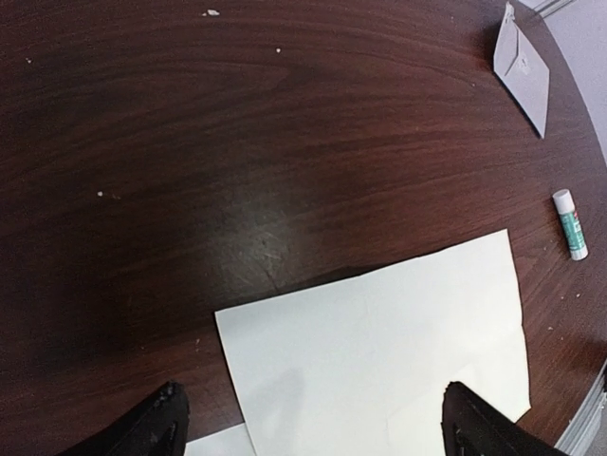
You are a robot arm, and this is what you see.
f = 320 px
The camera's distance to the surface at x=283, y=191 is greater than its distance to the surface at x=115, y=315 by 4.4 cm.
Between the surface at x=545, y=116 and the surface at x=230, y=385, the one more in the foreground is the surface at x=230, y=385.
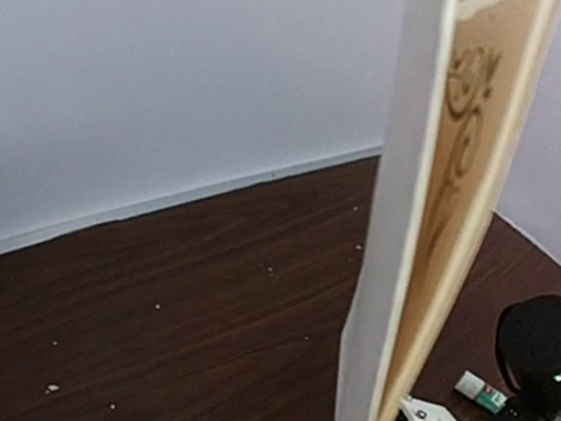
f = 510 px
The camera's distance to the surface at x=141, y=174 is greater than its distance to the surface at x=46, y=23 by 18.7 cm.
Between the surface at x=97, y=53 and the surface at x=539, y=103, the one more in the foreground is the surface at x=97, y=53.
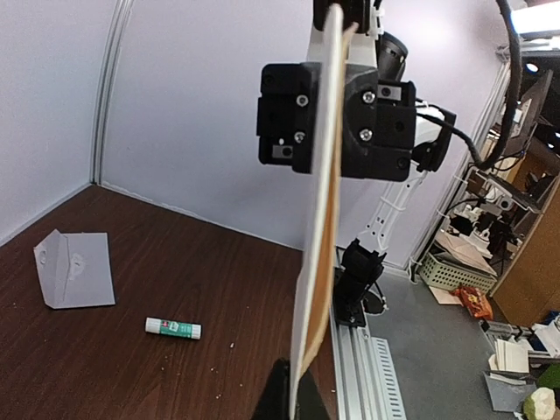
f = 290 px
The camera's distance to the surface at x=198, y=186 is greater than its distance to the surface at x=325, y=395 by 37.2 cm.
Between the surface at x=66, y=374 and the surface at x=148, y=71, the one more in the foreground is the surface at x=66, y=374.
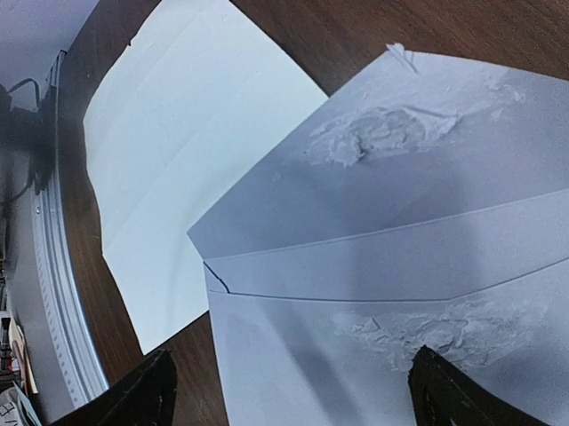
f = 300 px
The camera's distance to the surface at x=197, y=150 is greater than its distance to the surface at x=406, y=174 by 5.5 cm.
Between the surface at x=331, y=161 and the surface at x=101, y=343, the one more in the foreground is the surface at x=331, y=161.
